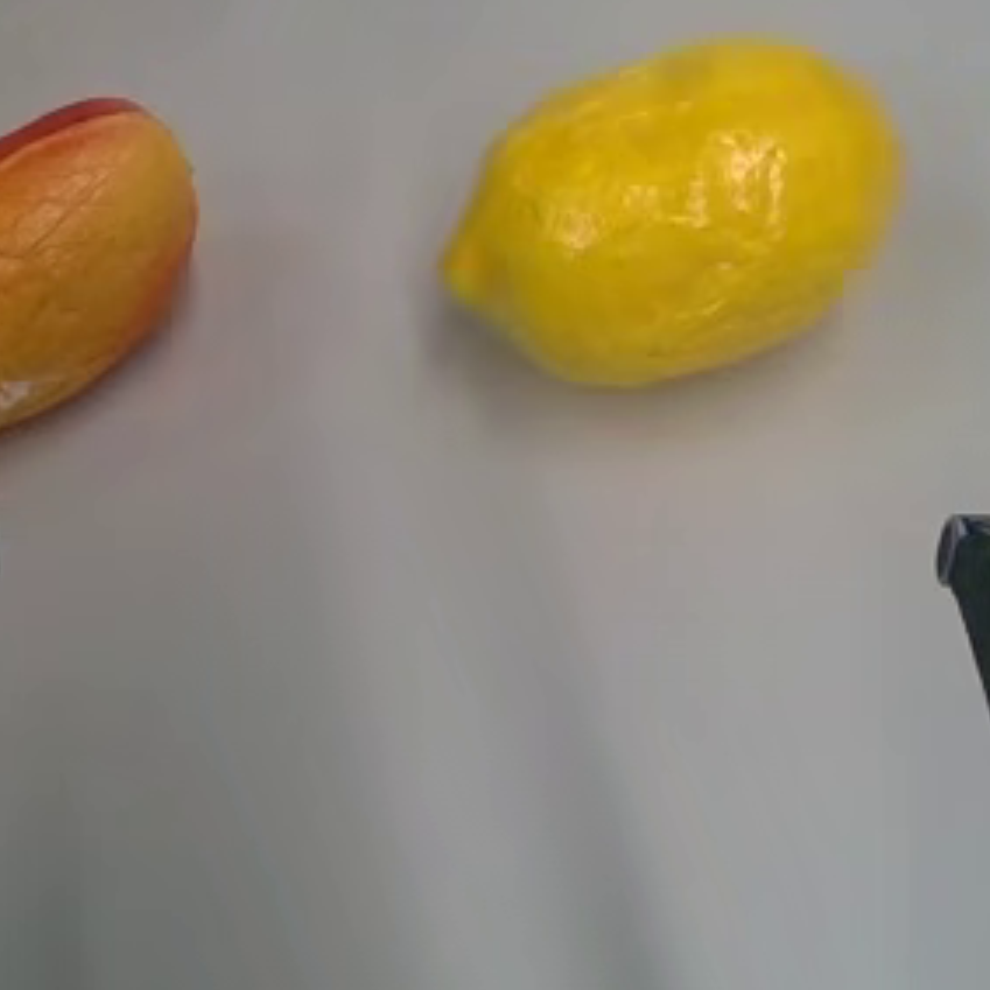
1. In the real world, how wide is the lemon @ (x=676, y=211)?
about 51 mm
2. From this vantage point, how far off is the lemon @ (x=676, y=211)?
about 212 mm
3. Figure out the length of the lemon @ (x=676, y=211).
about 76 mm
